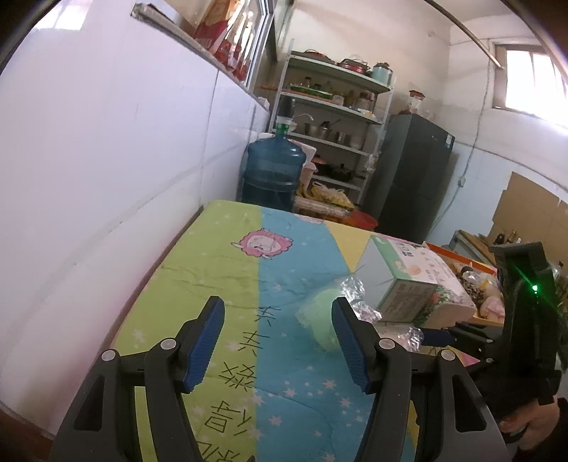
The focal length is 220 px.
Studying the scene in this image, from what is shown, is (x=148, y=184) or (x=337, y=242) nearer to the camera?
(x=148, y=184)

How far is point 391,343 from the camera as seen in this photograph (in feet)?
0.243

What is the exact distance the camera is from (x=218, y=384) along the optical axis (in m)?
0.136

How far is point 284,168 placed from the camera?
0.922 metres

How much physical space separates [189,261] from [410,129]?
2.062 metres

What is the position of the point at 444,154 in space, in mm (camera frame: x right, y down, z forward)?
(1586, -856, 1537)

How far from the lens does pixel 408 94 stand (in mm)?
1725

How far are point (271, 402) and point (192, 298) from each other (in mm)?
126

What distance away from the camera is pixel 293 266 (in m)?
0.287

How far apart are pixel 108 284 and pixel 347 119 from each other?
2373mm

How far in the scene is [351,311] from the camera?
10.2 centimetres

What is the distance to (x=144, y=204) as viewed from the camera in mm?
201

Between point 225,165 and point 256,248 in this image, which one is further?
point 225,165

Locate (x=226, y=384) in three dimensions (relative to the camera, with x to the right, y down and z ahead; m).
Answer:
(-0.041, 0.107, 0.137)

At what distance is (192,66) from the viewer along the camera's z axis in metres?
0.198

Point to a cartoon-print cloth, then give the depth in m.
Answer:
(284,270), 0.276 m

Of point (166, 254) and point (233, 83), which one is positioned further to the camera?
point (233, 83)

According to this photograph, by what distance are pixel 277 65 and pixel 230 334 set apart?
2.377 metres
